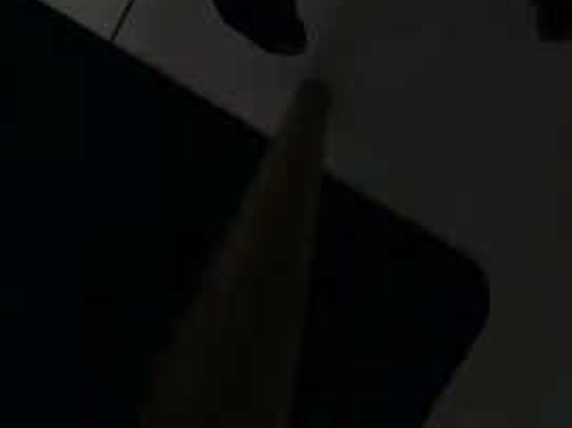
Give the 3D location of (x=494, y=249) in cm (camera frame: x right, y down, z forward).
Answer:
(16.9, 2.8, 67.2)

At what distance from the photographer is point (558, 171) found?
648 mm

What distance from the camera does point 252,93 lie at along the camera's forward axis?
697 mm

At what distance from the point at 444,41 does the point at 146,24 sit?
0.825ft

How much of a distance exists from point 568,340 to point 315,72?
0.983 feet

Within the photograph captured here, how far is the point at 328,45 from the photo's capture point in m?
0.672

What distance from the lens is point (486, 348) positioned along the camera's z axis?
27.14 inches

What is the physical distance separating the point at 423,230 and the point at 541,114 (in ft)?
0.437

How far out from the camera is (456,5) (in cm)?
64.1

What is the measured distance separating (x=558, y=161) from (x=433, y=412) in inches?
9.24

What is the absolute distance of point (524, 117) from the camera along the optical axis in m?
0.646

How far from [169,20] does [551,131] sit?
32.8 centimetres

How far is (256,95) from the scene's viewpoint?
69.7 centimetres

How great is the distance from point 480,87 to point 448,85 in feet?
0.082

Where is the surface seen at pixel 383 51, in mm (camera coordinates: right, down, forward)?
(78, -131, 662)

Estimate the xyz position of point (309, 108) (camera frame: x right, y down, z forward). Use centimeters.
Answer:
(1.7, -7.8, 61.1)

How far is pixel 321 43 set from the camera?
0.673 m

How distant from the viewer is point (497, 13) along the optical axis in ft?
2.085
